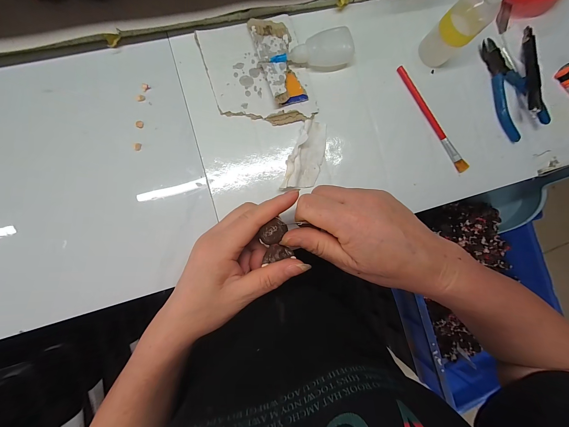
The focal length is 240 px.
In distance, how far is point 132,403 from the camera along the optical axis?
21.1 cm

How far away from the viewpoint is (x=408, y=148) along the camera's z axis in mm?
282

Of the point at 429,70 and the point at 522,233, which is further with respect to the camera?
the point at 522,233

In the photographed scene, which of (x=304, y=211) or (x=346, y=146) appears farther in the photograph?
(x=346, y=146)

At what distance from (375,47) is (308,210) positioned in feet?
0.750

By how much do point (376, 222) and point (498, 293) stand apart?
123mm

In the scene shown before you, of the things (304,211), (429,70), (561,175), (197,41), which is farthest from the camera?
(561,175)

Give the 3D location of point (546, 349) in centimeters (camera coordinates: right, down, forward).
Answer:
(22.6, 11.7, 20.7)

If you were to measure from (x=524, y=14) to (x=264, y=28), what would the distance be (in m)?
0.352

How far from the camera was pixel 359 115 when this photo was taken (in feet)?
0.905

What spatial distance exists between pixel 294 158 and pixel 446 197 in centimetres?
19.1

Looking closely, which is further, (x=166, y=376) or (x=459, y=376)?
(x=459, y=376)

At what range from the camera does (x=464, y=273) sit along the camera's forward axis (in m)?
0.188

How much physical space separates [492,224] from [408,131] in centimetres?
57.1

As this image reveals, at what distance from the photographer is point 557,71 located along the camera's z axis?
319mm

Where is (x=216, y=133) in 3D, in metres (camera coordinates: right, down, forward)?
(-0.072, -0.085, 0.254)

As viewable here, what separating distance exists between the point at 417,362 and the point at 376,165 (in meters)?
0.672

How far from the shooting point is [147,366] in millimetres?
203

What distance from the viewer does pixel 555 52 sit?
12.50 inches

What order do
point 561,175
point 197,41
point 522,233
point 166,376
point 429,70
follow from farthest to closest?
point 522,233, point 561,175, point 429,70, point 197,41, point 166,376

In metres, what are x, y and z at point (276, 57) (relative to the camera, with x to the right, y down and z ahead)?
(-0.008, -0.164, 0.251)

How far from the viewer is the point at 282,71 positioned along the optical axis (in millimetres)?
255

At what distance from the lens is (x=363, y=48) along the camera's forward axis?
0.279 metres
